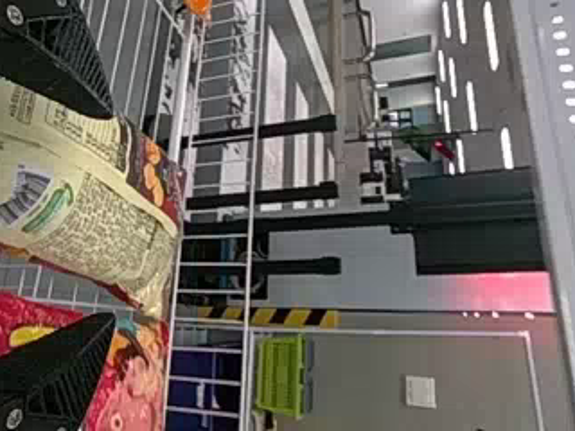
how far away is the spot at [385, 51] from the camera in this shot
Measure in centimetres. 845.0 centimetres.
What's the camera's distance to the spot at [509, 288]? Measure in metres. 1.800 metres.
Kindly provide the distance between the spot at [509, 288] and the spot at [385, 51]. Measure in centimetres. 776.8 centimetres.
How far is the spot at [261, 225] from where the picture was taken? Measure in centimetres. 145.7 centimetres.
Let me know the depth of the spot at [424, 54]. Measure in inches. 323.3 inches.
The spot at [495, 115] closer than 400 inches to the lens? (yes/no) Yes.
